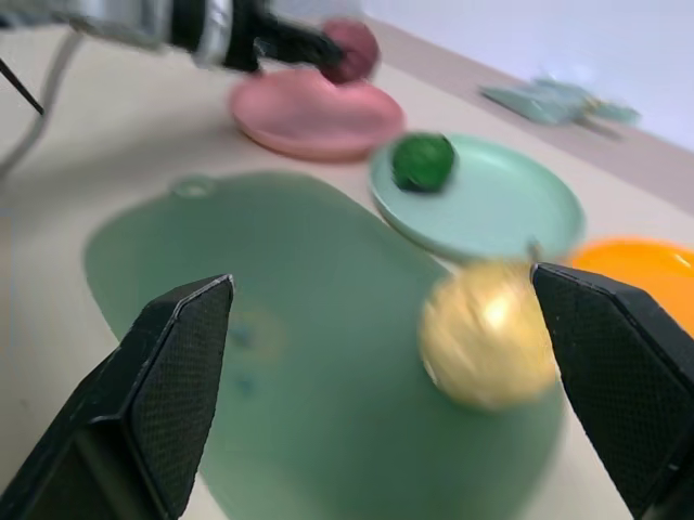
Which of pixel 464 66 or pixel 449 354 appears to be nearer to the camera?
pixel 449 354

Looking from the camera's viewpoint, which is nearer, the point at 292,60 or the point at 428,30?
the point at 292,60

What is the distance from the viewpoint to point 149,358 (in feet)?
0.205

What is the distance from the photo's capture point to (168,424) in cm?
6.5

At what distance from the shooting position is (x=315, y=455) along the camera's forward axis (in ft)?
0.692

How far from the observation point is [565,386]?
8.7 centimetres

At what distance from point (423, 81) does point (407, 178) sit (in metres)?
0.318

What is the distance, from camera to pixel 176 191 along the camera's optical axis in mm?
351

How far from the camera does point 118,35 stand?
27.1 centimetres

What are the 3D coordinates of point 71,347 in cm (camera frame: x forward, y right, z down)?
(23.8, -15.2, 5.0)

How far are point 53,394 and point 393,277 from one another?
215 mm

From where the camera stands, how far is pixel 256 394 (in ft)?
0.757

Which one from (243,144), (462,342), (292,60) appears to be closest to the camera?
(462,342)

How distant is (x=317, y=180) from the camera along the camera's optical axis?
15.45 inches

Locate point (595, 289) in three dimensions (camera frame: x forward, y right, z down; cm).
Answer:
(7.7, 4.6, 0.6)

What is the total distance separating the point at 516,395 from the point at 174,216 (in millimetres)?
265

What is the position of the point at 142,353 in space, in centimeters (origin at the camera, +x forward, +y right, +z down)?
(6.4, -3.0, 1.4)

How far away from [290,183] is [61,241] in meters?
0.181

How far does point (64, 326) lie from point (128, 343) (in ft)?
0.733

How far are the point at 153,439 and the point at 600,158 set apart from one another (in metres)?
0.588

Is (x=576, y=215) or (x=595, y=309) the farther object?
(x=576, y=215)

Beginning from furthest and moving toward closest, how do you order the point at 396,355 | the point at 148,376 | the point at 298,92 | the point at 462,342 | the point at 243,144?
1. the point at 298,92
2. the point at 243,144
3. the point at 396,355
4. the point at 462,342
5. the point at 148,376

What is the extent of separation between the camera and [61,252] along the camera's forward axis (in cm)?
28.7
